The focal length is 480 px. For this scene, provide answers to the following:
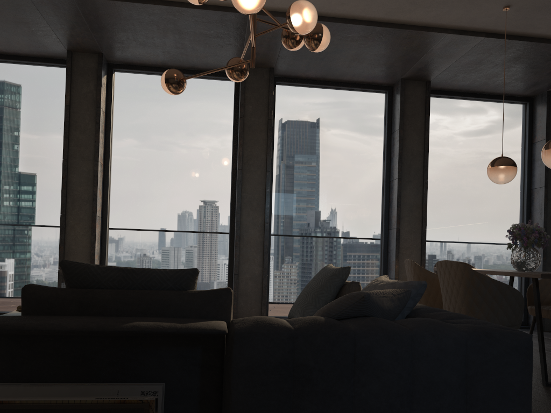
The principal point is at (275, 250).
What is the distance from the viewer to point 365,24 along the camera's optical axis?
14.6ft

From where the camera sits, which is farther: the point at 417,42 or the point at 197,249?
the point at 197,249

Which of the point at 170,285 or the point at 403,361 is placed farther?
the point at 170,285

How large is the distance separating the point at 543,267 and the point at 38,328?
6001mm

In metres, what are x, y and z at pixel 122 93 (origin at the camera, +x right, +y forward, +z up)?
(-1.79, 5.57, 1.84)

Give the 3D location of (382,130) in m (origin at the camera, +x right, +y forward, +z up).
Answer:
(1.35, 5.97, 1.50)

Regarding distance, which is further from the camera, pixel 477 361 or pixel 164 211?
pixel 164 211

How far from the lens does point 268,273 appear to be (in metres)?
5.73

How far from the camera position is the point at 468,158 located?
20.1ft

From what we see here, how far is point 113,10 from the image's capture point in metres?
4.31

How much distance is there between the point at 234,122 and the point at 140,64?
49.9 inches

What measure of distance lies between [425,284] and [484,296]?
1118 millimetres

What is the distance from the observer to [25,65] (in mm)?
5432

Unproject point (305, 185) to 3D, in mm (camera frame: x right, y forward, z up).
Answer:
(367, 5841, 790)

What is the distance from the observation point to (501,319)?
123 inches

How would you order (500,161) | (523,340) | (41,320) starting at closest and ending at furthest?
1. (41,320)
2. (523,340)
3. (500,161)

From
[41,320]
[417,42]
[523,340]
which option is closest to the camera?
[41,320]

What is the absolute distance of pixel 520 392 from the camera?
5.56 ft

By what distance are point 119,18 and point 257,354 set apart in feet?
13.3

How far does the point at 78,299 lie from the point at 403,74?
196 inches

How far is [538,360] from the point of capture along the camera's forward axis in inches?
162

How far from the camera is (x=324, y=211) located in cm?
587

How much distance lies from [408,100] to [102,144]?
143 inches
